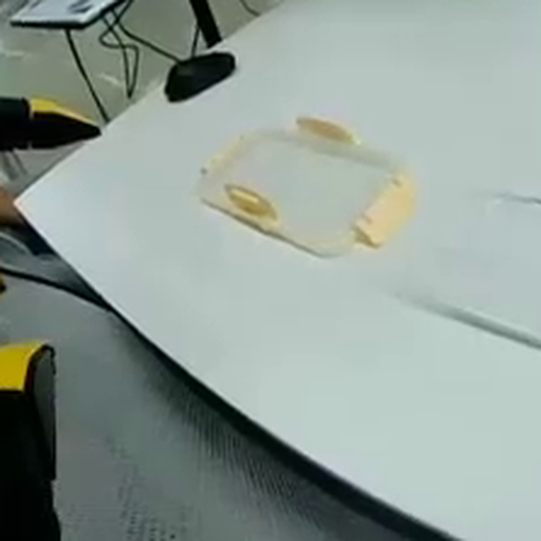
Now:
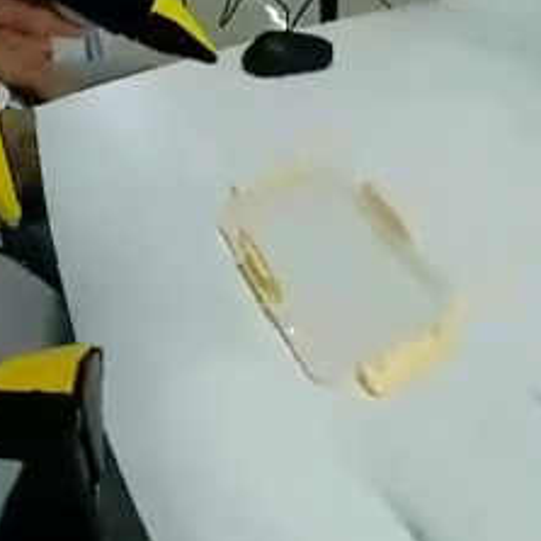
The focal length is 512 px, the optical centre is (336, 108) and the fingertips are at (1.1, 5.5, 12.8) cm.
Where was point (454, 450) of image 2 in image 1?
[455, 251]
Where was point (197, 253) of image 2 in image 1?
[190, 220]
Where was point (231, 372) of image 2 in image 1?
[253, 278]
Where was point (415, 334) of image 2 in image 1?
[381, 190]
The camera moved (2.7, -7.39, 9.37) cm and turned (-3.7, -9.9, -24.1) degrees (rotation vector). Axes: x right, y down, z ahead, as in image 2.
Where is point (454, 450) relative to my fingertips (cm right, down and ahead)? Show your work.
Same point in image 1: (455, 251)
Lens distortion: too large to triangulate
Depth: about 22.5 cm
Right of the camera: about 6.3 cm
Down from the camera: about 18.4 cm
From the fingertips = (right, down, depth) - fingertips = (6.3, 18.4, 22.5) - (1.1, 5.5, 12.8) = (5.2, 12.9, 9.7) cm
Would the fingertips close on that exact spot? no
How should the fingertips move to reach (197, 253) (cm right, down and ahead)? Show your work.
Same point in image 1: (190, 220)
Lens distortion: noticeable, but triangulation still works here
With the camera's turn undone = (190, 220) rotated by (3.7, 9.9, 24.1) degrees = (256, 135)
Parallax in y = 135 - 253 = -118 px
Pixels from centre = 135 - 108 = 27 px
Depth = (focal length * move down - pixels from centre * move ahead) / parallax = (512 * (-7.39) - 27 * 9.37) / (-118) = (-3783.68 - 252.99) / (-118) = -4036.67 / (-118) = 34.2 cm
Right of the camera: about -9.8 cm
Down from the camera: about 10.3 cm
From the fingertips = (right, down, depth) - fingertips = (-9.8, 10.3, 34.2) - (1.1, 5.5, 12.8) = (-10.9, 4.8, 21.4) cm
Would the fingertips close on that exact spot? no
